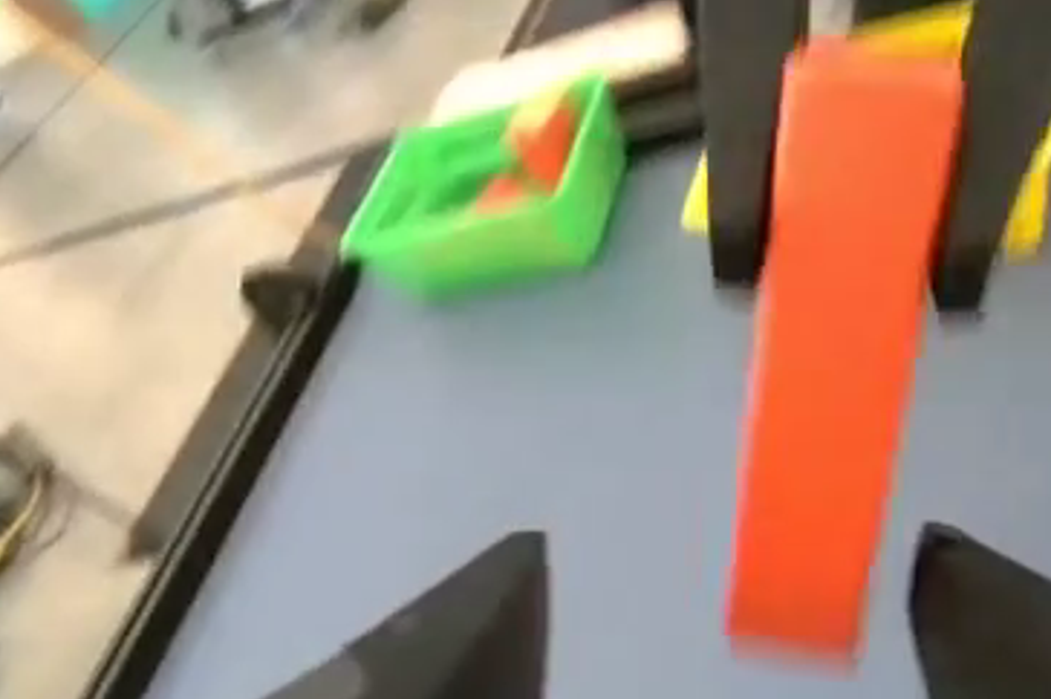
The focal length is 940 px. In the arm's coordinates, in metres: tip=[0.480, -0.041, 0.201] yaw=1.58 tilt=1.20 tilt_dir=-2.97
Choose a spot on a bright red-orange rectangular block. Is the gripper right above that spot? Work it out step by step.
Bright red-orange rectangular block: pixel (873, 102)
Spot straight below the gripper: below the image
Offset right in the image ≈ 0.029 m
Offset up in the image ≈ 0.009 m
Image right, in the arm's axes = (cos(yaw), sin(yaw)) = (cos(1.58), sin(1.58)) = (-0.009, 1.000)
Image up, in the arm's axes = (-sin(yaw), cos(yaw)) = (-1.000, -0.009)
Move = offset right × image right + offset up × image up = 0.029 × (-0.009, 1.000) + 0.009 × (-1.000, -0.009) = (-0.009, 0.029) m
Goal = tip + move = (0.480, -0.041) + (-0.009, 0.029) = (0.471, -0.012) m
Length of the move = √((-0.009)² + 0.029²) = 0.030 m
Lined up (within 0.02 m)? 0.030 ≥ 0.02, so no
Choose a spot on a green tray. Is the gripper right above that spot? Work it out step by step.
Green tray: pixel (443, 246)
Spot straight below the gripper: below the image
Offset right in the image ≈ -0.188 m
Offset up in the image ≈ 0.376 m
Image right, in the arm's axes = (cos(yaw), sin(yaw)) = (cos(1.58), sin(1.58)) = (-0.009, 1.000)
Image up, in the arm's axes = (-sin(yaw), cos(yaw)) = (-1.000, -0.009)
Move = offset right × image right + offset up × image up = -0.188 × (-0.009, 1.000) + 0.376 × (-1.000, -0.009) = (-0.374, -0.191) m
Goal = tip + move = (0.480, -0.041) + (-0.374, -0.191) = (0.106, -0.232) m
Length of the move = √((-0.374)² + (-0.191)²) = 0.420 m
Lined up (within 0.02 m)? 0.420 ≥ 0.02, so no
